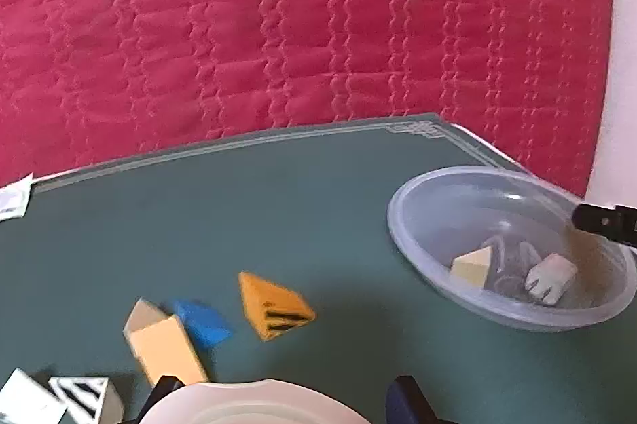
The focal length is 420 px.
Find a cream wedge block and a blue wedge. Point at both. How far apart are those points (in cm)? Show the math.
Cream wedge block: pixel (472, 266), depth ~ 28.4 cm
Blue wedge: pixel (202, 320), depth ~ 26.7 cm
Gap in the image plane ~ 19.3 cm
Depth gap = 28.4 - 26.7 = 1.7 cm
Straight-line distance = sqrt(gap in the image plane**2 + depth gap**2) = sqrt(19.3**2 + 1.7**2) = 19.4 cm
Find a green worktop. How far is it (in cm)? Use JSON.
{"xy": [152, 218], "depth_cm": 41.0}
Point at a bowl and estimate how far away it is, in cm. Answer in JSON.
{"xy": [403, 231], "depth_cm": 30.8}
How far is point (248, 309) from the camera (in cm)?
28.0
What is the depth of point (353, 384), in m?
0.244
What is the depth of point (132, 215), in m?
0.417
